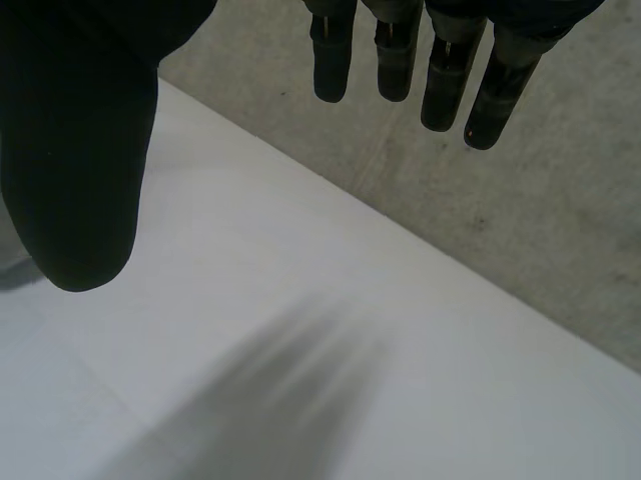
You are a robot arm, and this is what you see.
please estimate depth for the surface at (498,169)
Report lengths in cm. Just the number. 59.9
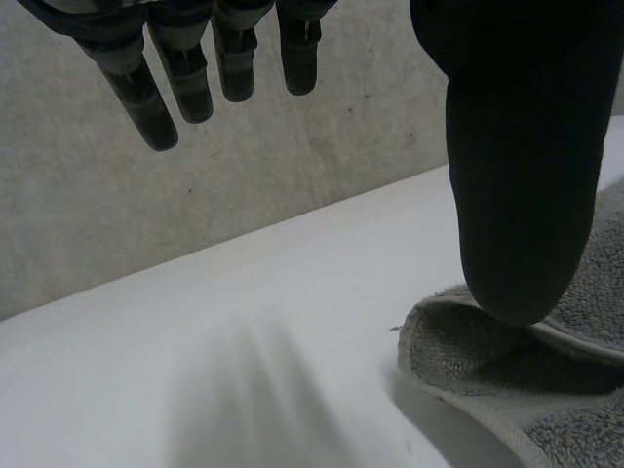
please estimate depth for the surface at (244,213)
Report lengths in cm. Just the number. 66.4
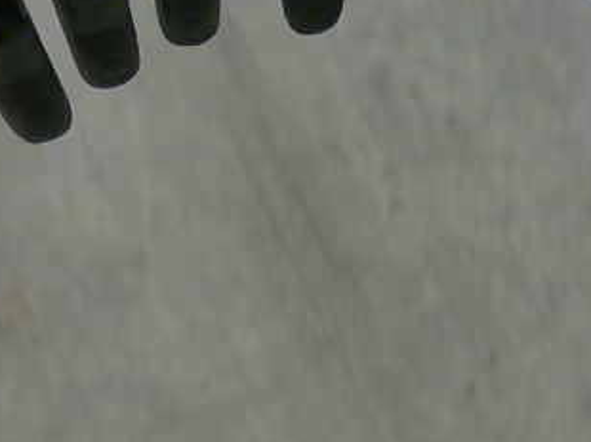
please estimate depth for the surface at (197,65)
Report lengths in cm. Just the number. 71.7
